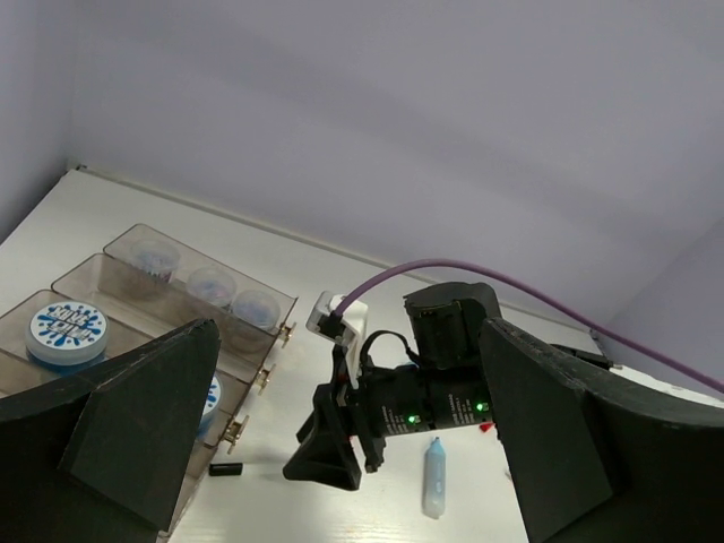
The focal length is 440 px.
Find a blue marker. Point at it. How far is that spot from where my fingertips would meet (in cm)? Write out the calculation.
Where the fingertips would meet: at (347, 326), depth ≈ 14.9 cm
Blue marker: at (433, 498), depth ≈ 51.6 cm
Forward = object depth - fingertip depth = 51.6 - 14.9 = 36.7 cm
Right of the fingertips ≈ 8.6 cm
Down from the fingertips ≈ 24.2 cm
Distance = sqrt(forward^2 + right^2 + down^2) = sqrt(36.7^2 + 8.6^2 + 24.2^2) = 44.8 cm
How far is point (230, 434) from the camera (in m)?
0.427
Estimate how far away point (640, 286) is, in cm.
102.1
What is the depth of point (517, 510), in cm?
56.0
